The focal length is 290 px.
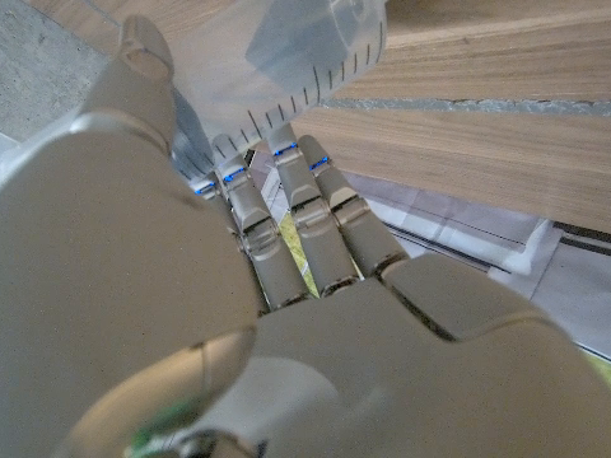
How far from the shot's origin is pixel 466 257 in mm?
454

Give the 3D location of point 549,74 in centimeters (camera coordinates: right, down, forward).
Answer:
(15.5, -9.0, 19.5)

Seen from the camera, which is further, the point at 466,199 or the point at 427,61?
the point at 466,199

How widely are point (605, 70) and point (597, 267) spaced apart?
30.4cm

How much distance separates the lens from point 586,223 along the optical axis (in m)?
0.38

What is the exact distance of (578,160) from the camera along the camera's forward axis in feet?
0.88

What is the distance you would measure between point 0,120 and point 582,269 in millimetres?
937

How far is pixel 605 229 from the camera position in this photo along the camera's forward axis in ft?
1.22

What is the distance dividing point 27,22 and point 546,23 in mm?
748

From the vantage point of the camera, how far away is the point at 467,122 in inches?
11.00

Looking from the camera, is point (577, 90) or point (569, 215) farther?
point (569, 215)

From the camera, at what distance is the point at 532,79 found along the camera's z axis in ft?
0.67

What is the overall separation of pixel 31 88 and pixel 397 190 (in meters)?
0.71

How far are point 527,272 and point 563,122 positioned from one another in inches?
9.81

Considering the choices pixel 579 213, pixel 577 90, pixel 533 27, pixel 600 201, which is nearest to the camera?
pixel 533 27

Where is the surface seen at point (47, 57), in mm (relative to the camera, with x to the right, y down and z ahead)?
(-489, -298, 516)

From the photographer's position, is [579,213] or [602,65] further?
[579,213]

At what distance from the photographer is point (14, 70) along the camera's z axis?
0.49 metres

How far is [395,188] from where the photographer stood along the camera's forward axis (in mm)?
552

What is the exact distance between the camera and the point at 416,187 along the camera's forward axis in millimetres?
521

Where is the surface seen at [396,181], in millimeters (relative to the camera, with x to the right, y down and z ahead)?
(165, -80, 536)

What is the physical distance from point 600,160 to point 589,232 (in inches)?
7.48

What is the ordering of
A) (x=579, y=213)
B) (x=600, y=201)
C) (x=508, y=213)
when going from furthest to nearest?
(x=508, y=213), (x=579, y=213), (x=600, y=201)
